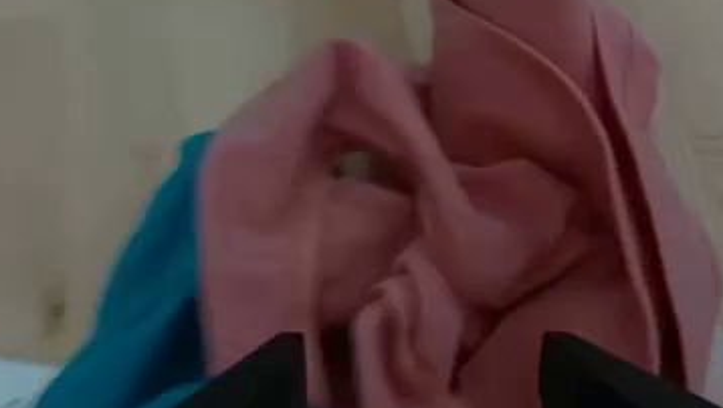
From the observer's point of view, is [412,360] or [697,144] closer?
[412,360]

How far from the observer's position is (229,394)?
77 millimetres

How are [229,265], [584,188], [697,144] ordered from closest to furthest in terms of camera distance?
[229,265] < [584,188] < [697,144]

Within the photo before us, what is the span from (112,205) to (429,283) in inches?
4.98

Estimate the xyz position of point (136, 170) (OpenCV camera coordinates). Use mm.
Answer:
(-79, -11, 231)

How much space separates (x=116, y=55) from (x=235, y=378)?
20.0 cm

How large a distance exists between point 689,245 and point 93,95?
0.205m

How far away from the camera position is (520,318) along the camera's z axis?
16.8cm

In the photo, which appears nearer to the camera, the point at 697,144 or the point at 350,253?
the point at 350,253

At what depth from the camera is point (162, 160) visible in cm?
23.2

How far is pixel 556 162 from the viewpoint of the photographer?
171mm

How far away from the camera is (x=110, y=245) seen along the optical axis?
0.221m

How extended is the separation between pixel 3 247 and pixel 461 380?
162 millimetres

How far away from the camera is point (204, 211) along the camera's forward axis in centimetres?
14.6

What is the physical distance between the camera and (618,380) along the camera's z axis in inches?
3.21

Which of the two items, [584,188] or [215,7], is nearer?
[584,188]

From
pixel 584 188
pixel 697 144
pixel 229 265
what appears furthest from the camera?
pixel 697 144

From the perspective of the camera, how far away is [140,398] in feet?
0.467

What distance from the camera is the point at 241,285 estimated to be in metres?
0.143

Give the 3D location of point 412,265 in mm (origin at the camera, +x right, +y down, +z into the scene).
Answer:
(12, 15, 155)

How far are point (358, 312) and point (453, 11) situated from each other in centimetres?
8.2

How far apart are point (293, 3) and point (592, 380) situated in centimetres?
20.9

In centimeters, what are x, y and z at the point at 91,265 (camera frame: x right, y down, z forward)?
(-9.0, 2.1, 21.8)
